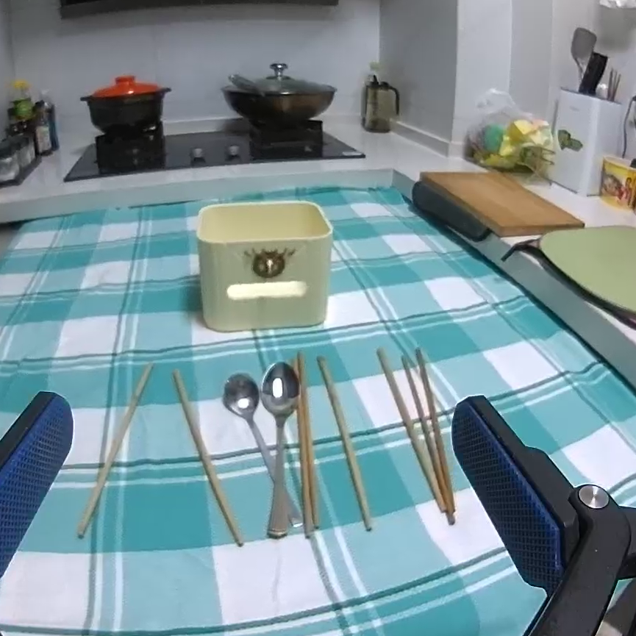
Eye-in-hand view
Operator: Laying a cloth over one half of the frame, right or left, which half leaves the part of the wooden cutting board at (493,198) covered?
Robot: right
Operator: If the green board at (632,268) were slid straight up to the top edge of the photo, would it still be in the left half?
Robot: no
